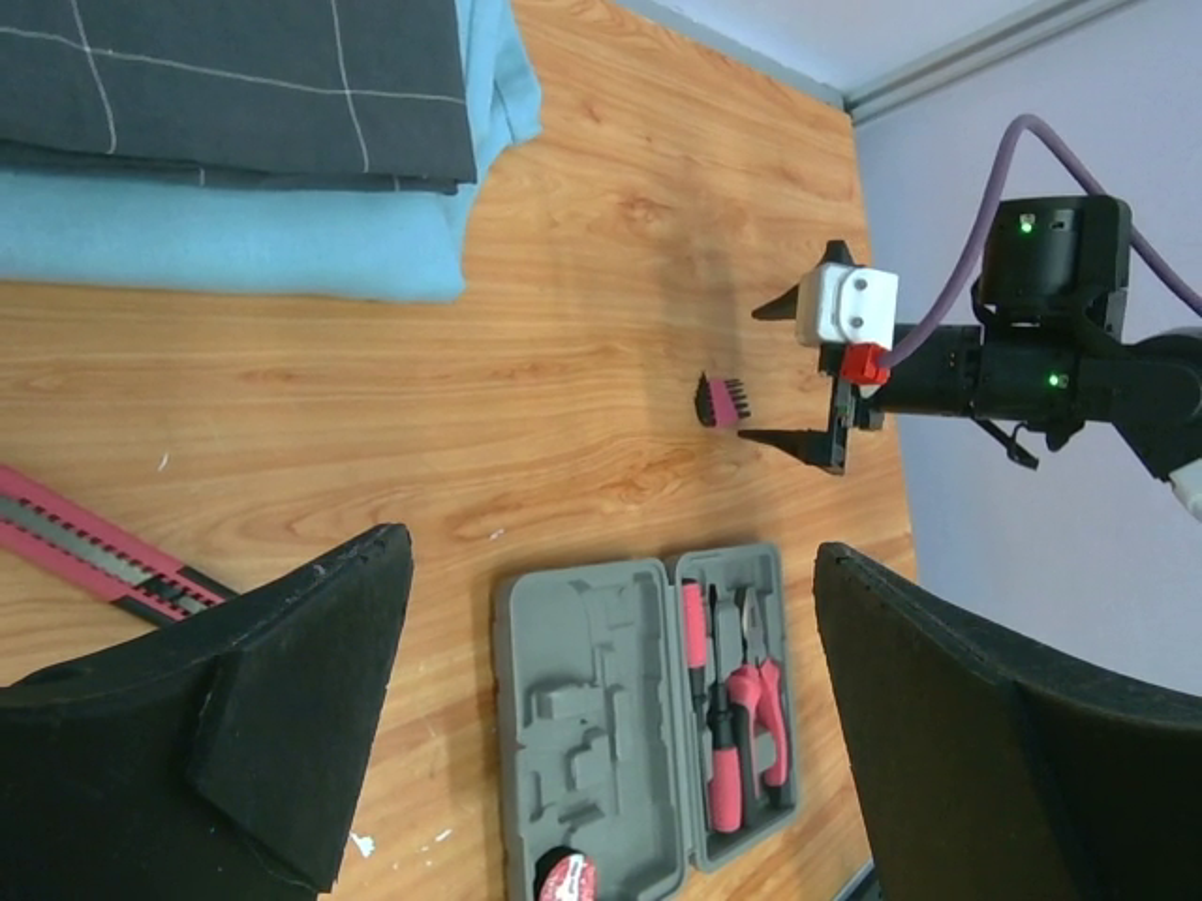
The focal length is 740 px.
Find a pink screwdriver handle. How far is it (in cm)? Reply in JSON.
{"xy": [724, 787], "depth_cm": 48.0}
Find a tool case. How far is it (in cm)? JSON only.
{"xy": [607, 755], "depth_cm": 41.6}
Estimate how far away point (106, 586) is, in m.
0.264
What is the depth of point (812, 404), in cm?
65.5
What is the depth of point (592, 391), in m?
0.463
